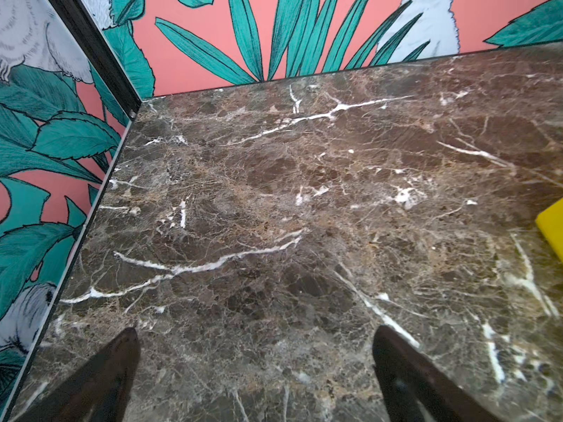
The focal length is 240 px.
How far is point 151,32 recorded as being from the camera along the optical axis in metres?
0.351

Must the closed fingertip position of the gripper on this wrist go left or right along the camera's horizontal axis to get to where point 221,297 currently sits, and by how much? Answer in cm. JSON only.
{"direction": "left", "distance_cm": 5.0}

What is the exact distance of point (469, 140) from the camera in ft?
1.005

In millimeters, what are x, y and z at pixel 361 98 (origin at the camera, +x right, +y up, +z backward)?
(116, 157, -362)

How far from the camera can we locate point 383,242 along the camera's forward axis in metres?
0.251

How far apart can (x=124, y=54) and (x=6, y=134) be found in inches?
8.51

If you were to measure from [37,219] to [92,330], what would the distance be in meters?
0.157

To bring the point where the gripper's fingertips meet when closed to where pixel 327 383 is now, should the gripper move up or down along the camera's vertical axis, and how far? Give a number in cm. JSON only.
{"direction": "down", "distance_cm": 8.0}

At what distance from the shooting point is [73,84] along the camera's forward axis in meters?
0.318

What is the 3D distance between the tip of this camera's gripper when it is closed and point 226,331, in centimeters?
14.0

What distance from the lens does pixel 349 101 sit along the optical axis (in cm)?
36.0

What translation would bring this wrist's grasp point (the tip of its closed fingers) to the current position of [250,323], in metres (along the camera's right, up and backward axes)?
(-0.019, -0.048, -0.125)

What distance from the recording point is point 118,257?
0.859 feet

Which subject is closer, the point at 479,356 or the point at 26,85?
the point at 479,356

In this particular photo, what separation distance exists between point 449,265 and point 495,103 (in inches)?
9.35

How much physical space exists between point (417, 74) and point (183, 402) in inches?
19.08

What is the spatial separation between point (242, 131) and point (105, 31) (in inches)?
10.68

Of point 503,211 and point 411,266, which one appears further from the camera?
point 503,211

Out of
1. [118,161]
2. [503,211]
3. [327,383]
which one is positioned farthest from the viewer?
[118,161]

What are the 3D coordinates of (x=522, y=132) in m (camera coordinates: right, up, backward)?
(0.281, 0.087, -0.308)

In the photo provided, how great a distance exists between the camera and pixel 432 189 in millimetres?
277

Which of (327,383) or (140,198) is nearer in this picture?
(327,383)

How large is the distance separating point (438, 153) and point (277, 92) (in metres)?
0.242

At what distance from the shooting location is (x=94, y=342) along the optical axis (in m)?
0.219

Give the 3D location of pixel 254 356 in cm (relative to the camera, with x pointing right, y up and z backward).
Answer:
(-2.5, -11.8, -20.6)

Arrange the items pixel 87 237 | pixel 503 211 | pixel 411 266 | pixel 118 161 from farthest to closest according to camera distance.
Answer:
pixel 118 161, pixel 87 237, pixel 503 211, pixel 411 266

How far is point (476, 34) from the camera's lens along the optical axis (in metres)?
0.404
